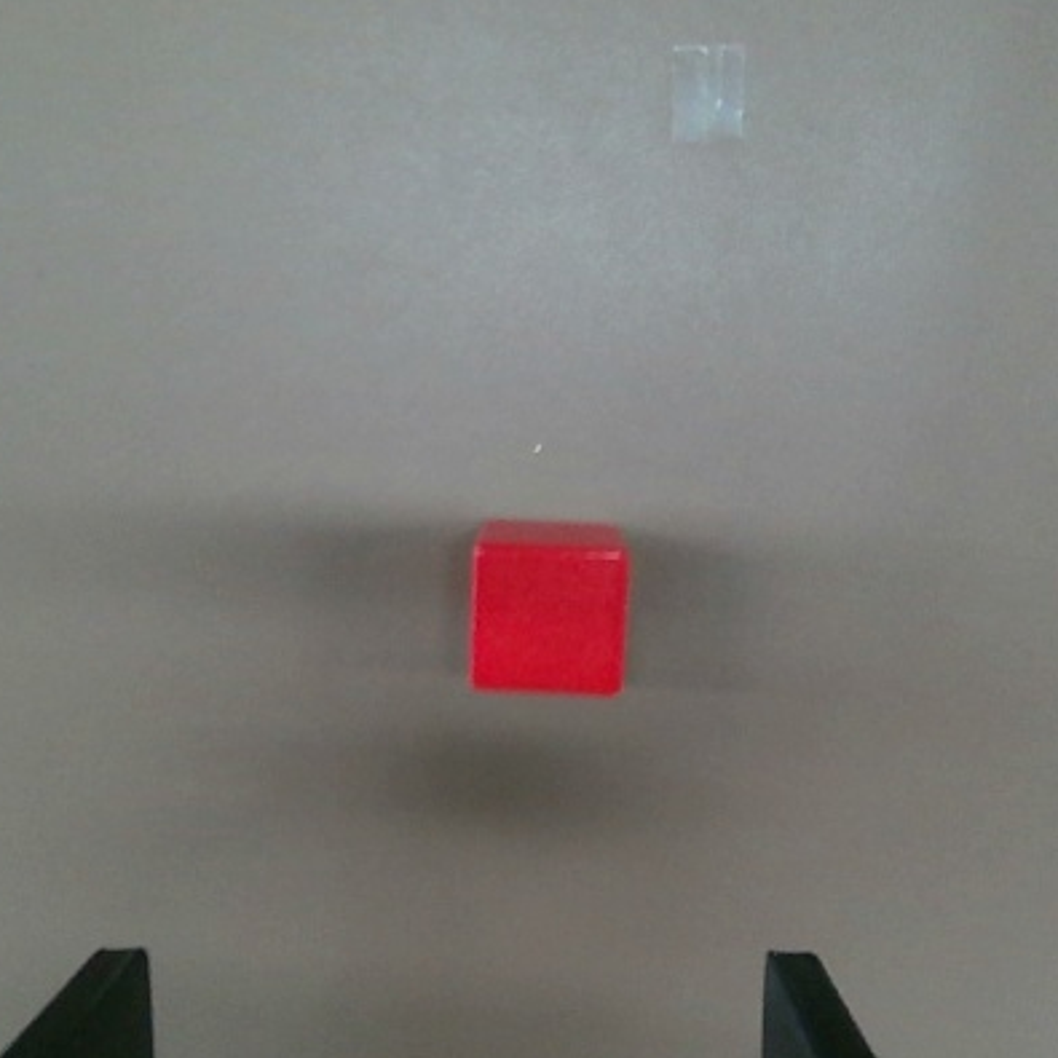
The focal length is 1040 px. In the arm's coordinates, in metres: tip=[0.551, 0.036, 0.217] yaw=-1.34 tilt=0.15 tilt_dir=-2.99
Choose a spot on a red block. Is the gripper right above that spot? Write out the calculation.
Red block: pixel (550, 585)
Where the gripper would land: (499, 646)
Gap right in the picture ≈ 0.016 m
Gap up in the picture ≈ 0.021 m
Picture right, in the arm's axes = (cos(yaw), sin(yaw)) = (cos(-1.34), sin(-1.34)) = (0.229, -0.973)
Picture up, in the arm's axes = (-sin(yaw), cos(yaw)) = (0.973, 0.229)
Move = gap right × picture right + gap up × picture up = 0.016 × (0.229, -0.973) + 0.021 × (0.973, 0.229) = (0.024, -0.011) m
Target = tip + move = (0.551, 0.036) + (0.024, -0.011) = (0.575, 0.025) m
Distance to move = √(0.024² + (-0.011)²) = 0.026 m
Lined up (within 0.02 m)? 0.026 ≥ 0.02, so no
